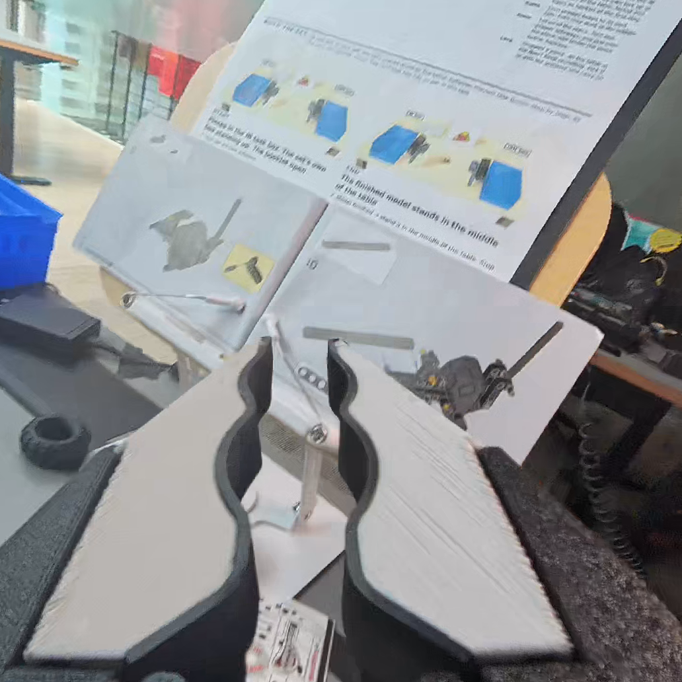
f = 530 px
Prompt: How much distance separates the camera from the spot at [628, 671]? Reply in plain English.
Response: Estimated at 0.060 metres.

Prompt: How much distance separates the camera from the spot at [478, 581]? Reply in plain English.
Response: Estimated at 0.070 metres.

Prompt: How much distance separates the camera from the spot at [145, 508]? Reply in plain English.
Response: Estimated at 0.078 metres.

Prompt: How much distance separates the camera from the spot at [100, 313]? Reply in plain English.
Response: Estimated at 2.112 metres.

